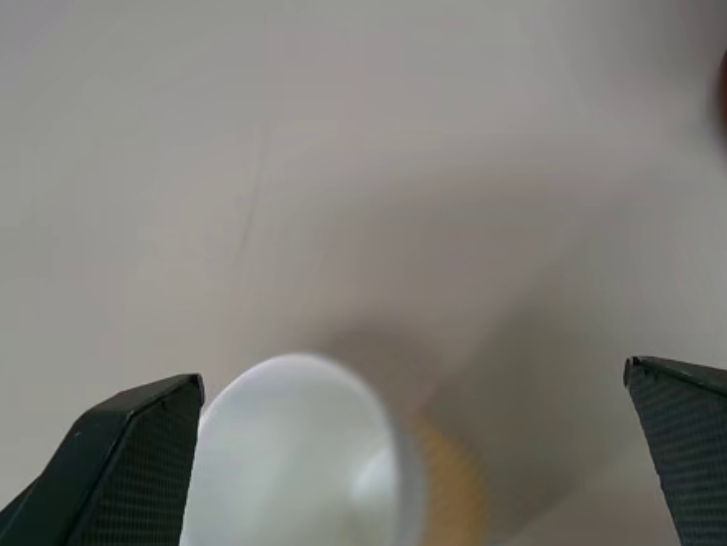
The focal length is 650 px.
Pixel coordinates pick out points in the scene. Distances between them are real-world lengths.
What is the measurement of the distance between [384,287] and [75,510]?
0.21m

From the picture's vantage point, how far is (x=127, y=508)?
70 millimetres

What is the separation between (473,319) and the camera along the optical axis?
0.24 meters

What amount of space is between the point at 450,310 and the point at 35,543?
204 mm

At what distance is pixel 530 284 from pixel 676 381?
0.15 m

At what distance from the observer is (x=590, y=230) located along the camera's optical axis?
23.4 centimetres

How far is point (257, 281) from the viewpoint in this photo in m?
0.30

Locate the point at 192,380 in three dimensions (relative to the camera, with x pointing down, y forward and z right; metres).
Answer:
(0.017, 0.100, -0.027)

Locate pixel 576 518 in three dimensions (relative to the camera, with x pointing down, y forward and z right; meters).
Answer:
(0.076, 0.199, 0.066)

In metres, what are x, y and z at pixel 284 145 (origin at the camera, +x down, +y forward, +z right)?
(-0.062, 0.322, -0.039)

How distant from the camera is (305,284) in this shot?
287 millimetres

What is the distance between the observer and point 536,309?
0.772ft

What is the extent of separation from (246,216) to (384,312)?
9.6 cm

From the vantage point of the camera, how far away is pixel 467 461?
0.748 feet

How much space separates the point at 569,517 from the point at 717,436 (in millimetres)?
135

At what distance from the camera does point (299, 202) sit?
30.5 centimetres

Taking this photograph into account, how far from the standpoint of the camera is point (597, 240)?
232 mm
